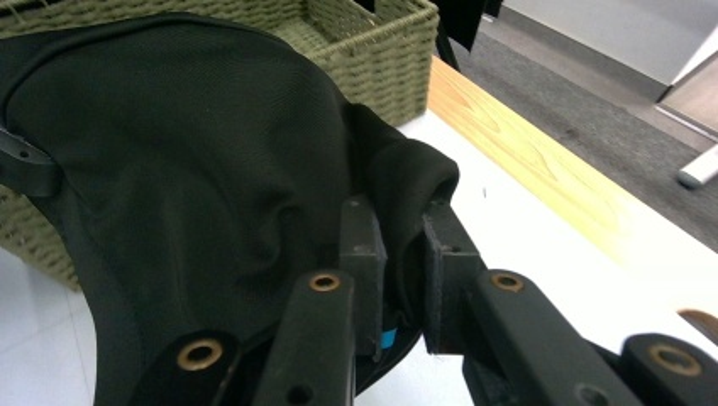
### For this image, is the camera closer to pixel 502,112 or not, when compared with pixel 530,87?
a. Yes
b. No
a. Yes

### Depth check: which is nearer the camera, pixel 22,386 or pixel 530,132?
a. pixel 530,132
b. pixel 22,386
b. pixel 22,386

### What distance is pixel 300,198 from the camera at?
a. 56.7 cm
b. 21.1 cm
c. 12.9 cm
d. 34.6 cm
c. 12.9 cm

### Camera-to-pixel 605,283 range?
a. 29.2 cm
b. 15.2 cm
a. 29.2 cm

### the camera and pixel 569,303 less than 44 cm apart?
a. Yes
b. No
a. Yes

